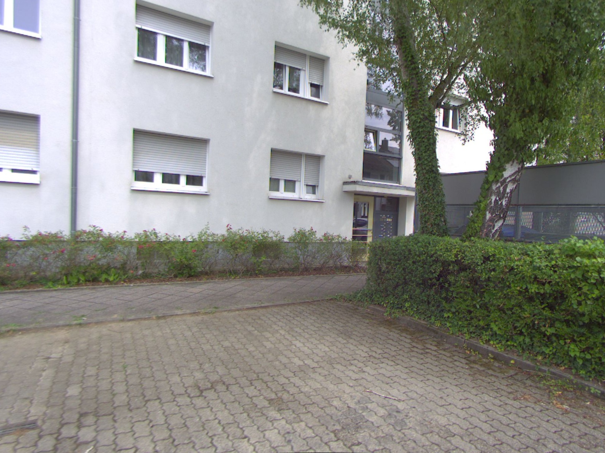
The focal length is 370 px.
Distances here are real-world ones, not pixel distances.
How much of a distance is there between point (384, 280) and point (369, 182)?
6.25 meters

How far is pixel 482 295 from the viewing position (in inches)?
175

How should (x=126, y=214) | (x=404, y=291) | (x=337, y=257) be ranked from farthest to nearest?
1. (x=337, y=257)
2. (x=126, y=214)
3. (x=404, y=291)

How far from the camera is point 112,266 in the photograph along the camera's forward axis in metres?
8.48

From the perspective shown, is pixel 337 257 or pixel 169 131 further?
pixel 337 257

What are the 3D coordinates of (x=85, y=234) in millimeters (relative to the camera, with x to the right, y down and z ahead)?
(-4218, 149, 7527)

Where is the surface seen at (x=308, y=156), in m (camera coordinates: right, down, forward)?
(0.18, -2.02, 11.11)

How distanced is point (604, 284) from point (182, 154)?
28.9ft

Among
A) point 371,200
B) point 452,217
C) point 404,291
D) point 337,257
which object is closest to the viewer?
point 404,291

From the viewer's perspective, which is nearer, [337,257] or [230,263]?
[230,263]

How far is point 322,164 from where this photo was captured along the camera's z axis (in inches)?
436

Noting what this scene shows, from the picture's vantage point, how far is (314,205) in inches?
432

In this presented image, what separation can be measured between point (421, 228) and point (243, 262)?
457cm

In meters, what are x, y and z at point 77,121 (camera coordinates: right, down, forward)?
(-4.77, -2.15, 8.24)

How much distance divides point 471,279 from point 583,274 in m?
1.33

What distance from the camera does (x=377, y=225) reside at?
494 inches

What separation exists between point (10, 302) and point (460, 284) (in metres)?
6.53

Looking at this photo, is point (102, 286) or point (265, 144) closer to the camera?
point (102, 286)

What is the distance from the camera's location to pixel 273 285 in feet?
25.5

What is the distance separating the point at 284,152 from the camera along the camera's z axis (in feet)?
35.2

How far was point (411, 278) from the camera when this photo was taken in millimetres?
5384

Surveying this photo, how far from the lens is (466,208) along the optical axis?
6.44 metres

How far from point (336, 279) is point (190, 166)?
458 centimetres
